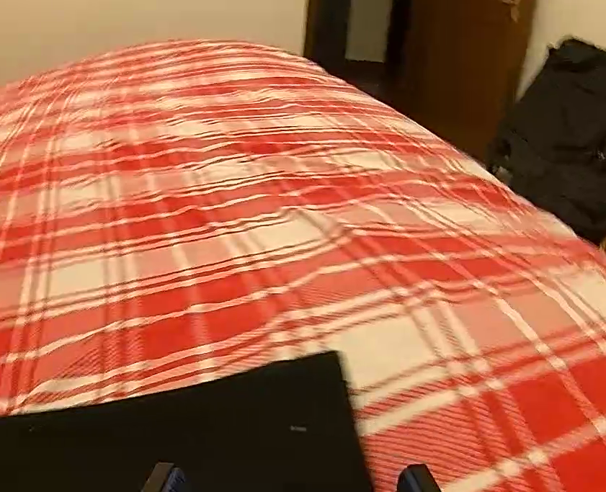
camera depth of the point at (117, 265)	32.6 centimeters.
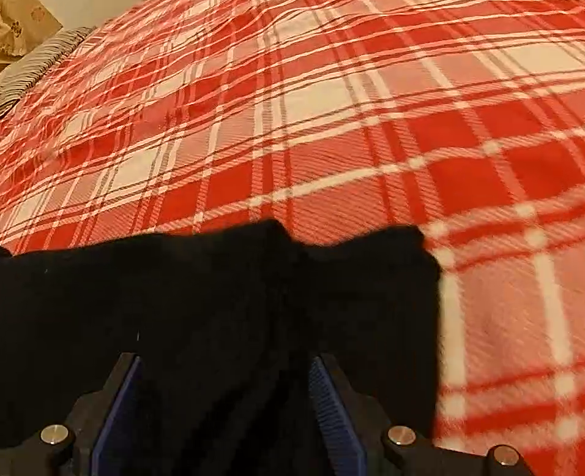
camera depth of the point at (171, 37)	54.0 centimeters.
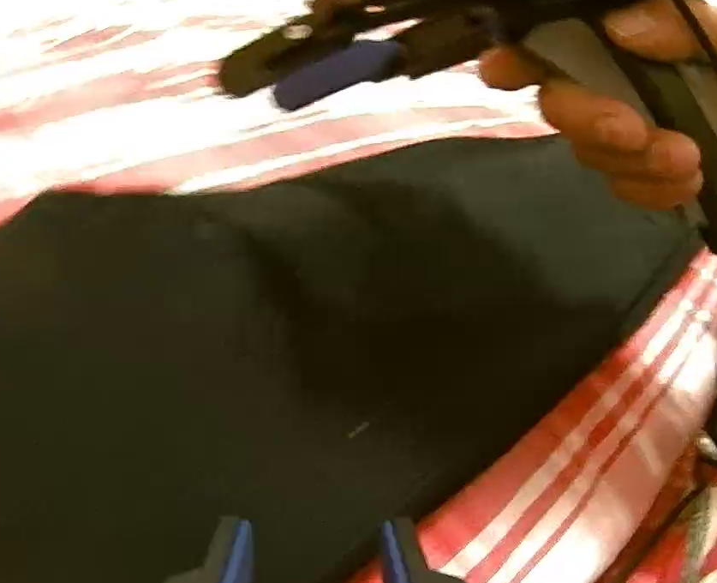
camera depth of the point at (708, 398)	25.2 centimeters.
